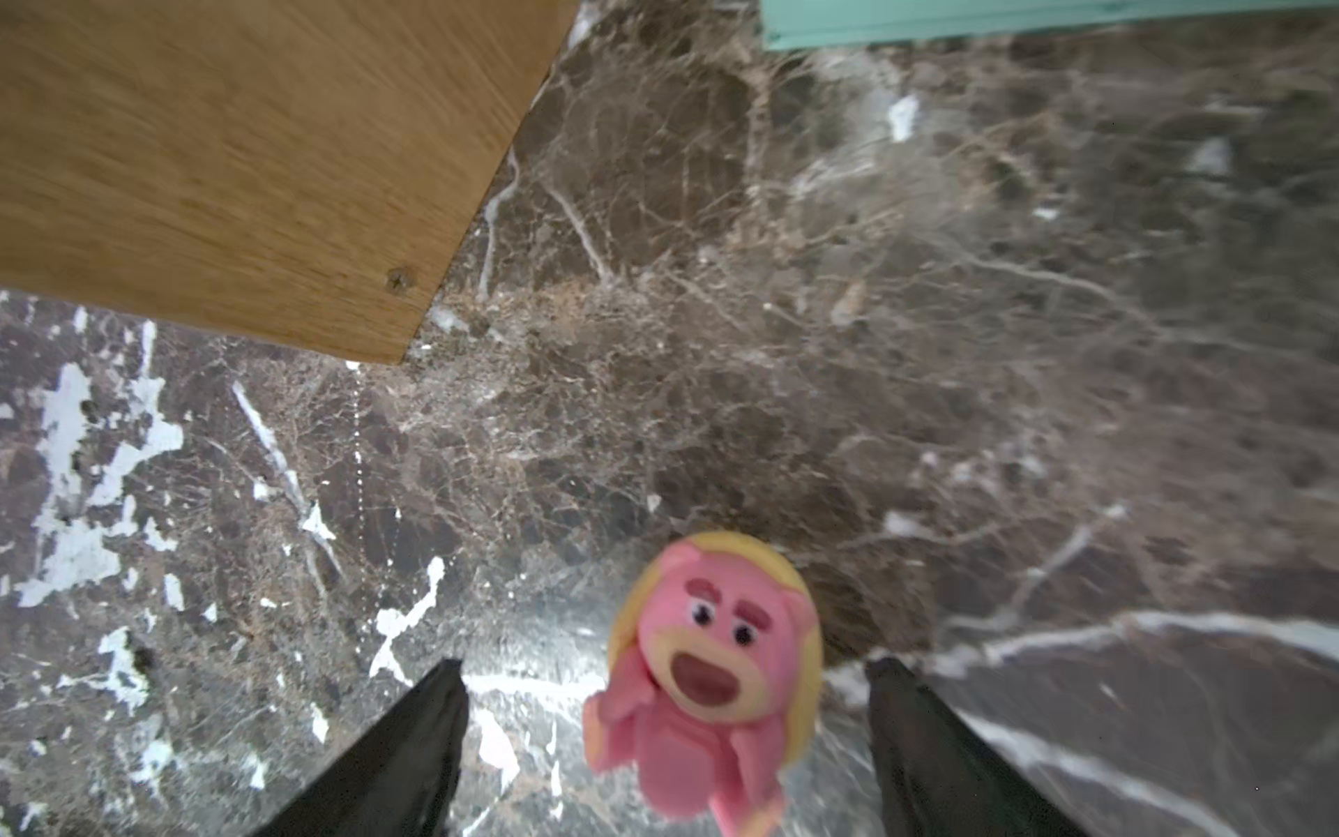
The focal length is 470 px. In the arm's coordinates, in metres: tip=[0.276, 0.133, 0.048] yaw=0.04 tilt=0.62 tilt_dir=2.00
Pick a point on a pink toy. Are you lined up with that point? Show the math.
Pink toy: at (690, 713)
Going straight down, the gripper lands at: (672, 680)
Offset right in the picture ≈ 0.004 m
Offset up in the picture ≈ -0.007 m
Picture right, in the arm's axes = (cos(yaw), sin(yaw)) = (cos(0.04), sin(0.04)) = (0.999, 0.040)
Picture up, in the arm's axes = (-sin(yaw), cos(yaw)) = (-0.040, 0.999)
Move = offset right × picture right + offset up × picture up = 0.004 × (0.999, 0.040) + (-0.007) × (-0.040, 0.999) = (0.004, -0.007) m
New position = tip + move = (0.276, 0.133) + (0.004, -0.007) = (0.280, 0.126) m
Length of the move = √(0.004² + (-0.007)²) = 0.008 m
Lined up (within 0.02 m)? 0.008 < 0.02, so yes
